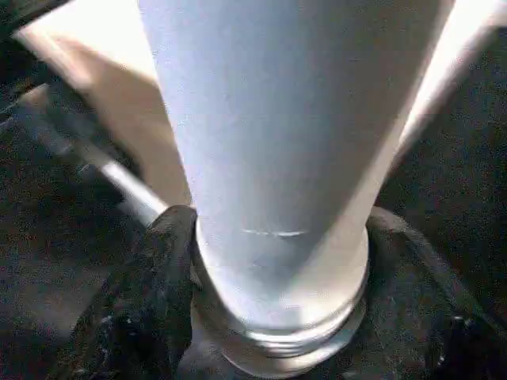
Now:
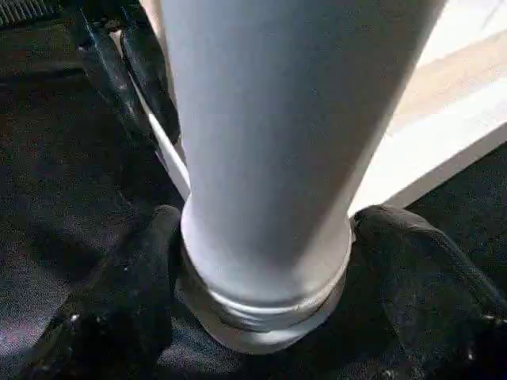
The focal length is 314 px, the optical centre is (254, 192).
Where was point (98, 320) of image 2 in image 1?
on the gripper
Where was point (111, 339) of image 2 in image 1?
on the gripper
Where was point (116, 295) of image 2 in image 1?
on the gripper
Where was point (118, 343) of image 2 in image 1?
on the gripper
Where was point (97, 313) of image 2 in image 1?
on the gripper
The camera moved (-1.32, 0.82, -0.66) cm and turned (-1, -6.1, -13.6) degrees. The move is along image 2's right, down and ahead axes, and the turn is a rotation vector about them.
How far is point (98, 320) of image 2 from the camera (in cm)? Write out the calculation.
In image 1: it moves with the camera, so can't triangulate
Depth ≈ 5.5 cm
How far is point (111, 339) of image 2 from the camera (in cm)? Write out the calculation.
In image 1: it moves with the camera, so can't triangulate
Depth ≈ 5.7 cm
